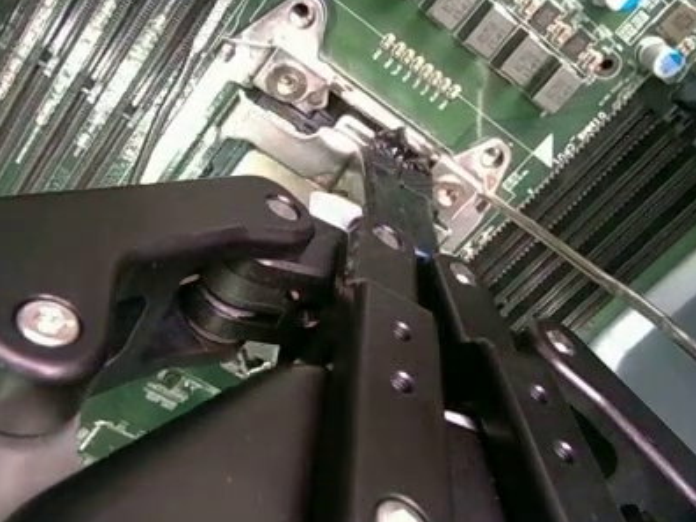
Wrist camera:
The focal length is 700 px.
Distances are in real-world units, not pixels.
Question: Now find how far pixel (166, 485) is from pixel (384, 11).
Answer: 11.4 cm

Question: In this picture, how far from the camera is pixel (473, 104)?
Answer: 16.0 cm

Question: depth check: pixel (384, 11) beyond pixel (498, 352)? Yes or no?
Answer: yes

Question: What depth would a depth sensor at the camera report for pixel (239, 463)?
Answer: 7.1 cm

